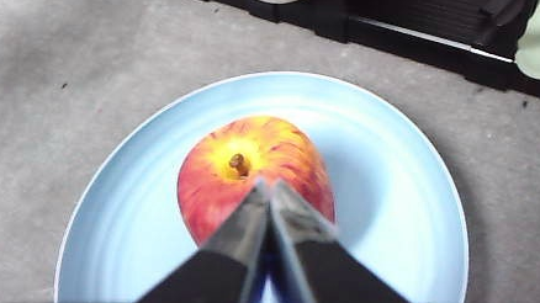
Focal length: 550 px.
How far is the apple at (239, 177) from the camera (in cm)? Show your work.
Physical size ≈ 6.6 cm
Edge pixels: (178, 188), (324, 163)
Size in the image = sqrt((324 - 178)^2 + (188 - 163)^2) = 148 px
Depth = focal length * physical size / size in the image = 550 * 6.6 / 148 = 24.5 cm
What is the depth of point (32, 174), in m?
0.353
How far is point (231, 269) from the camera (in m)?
0.090
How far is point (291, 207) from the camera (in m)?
0.116
